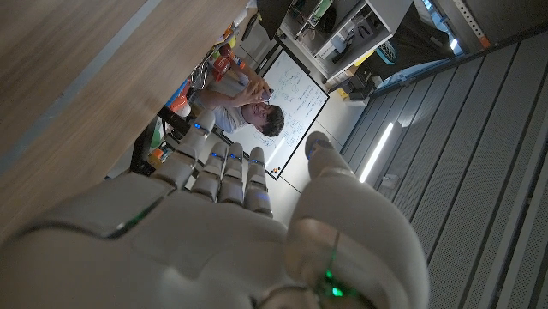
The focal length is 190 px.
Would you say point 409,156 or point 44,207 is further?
point 409,156

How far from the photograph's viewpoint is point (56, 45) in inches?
7.02

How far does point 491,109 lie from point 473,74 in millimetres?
520

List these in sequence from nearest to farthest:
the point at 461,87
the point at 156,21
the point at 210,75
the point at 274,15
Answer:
the point at 156,21 < the point at 274,15 < the point at 210,75 < the point at 461,87

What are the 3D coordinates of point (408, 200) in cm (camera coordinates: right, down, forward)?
(110.5, 30.3, 151.4)

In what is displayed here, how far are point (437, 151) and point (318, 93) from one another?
130.3cm

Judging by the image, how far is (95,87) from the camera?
0.814 ft

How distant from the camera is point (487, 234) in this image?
104.7cm

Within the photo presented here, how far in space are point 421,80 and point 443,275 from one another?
2.083m

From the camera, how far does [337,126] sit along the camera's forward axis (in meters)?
2.684

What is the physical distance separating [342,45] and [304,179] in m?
1.510

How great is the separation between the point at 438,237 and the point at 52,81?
5.708 feet

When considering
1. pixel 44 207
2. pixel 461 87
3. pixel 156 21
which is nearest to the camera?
pixel 156 21

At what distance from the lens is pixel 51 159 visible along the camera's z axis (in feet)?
0.857

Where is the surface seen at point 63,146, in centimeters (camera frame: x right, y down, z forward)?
(-28.9, -1.7, 26.6)

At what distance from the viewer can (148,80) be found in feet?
1.136

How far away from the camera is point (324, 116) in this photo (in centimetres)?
262.2

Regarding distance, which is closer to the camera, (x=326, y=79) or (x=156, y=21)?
(x=156, y=21)

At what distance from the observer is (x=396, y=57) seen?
2.209 meters

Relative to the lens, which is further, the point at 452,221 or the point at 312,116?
the point at 312,116

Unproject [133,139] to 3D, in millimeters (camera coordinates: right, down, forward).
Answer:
(-322, -43, 446)

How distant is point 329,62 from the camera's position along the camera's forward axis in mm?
2439

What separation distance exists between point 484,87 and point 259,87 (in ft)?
6.338
